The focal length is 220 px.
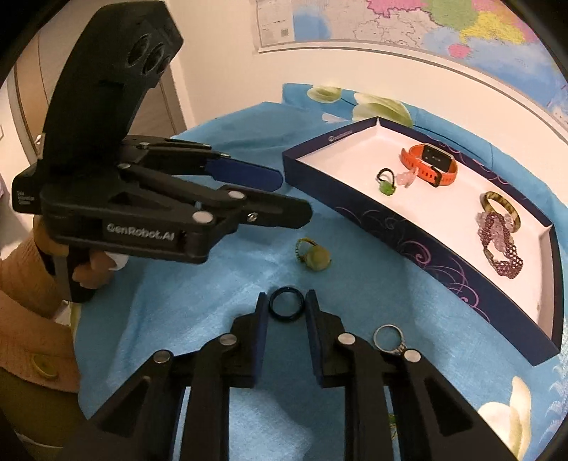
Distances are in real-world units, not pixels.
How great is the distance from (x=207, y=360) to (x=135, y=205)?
63mm

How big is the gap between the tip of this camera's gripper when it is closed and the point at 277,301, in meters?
0.006

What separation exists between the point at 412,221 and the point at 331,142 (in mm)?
124

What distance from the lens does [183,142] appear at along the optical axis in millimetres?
145

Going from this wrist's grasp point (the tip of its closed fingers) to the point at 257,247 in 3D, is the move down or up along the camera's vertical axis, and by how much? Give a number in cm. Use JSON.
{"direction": "up", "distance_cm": 3.5}

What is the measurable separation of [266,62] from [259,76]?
0.195ft

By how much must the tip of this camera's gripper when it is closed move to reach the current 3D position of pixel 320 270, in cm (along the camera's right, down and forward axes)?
(2.2, -2.0, 1.3)

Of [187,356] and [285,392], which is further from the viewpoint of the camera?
[285,392]

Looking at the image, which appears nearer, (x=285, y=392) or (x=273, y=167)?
(x=285, y=392)

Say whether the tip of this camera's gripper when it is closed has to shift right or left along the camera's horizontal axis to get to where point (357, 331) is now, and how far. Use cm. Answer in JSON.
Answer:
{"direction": "right", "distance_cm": 4.0}

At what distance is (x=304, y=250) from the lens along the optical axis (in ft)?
0.482

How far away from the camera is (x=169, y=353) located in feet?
0.221

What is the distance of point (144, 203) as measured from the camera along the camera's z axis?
0.068 meters

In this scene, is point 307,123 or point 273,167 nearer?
point 273,167

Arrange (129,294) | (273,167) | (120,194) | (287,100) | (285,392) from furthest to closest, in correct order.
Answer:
(287,100) > (273,167) > (129,294) > (285,392) > (120,194)

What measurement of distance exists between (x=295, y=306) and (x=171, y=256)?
0.080 meters

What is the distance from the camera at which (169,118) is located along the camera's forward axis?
0.953 meters

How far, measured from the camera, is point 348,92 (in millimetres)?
333

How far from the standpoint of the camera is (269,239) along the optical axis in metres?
0.163

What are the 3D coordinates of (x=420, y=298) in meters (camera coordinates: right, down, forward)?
(0.088, 0.035, 0.119)

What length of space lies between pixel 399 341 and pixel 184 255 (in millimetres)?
119

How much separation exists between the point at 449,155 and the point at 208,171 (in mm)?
261

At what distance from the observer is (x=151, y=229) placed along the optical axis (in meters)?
0.065

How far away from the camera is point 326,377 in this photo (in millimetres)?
64

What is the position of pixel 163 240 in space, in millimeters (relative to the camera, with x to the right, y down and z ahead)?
(-43, -2, 69)

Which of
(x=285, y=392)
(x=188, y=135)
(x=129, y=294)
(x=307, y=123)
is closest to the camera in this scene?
(x=285, y=392)

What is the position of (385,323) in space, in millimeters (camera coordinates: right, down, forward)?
(59, 46, 114)
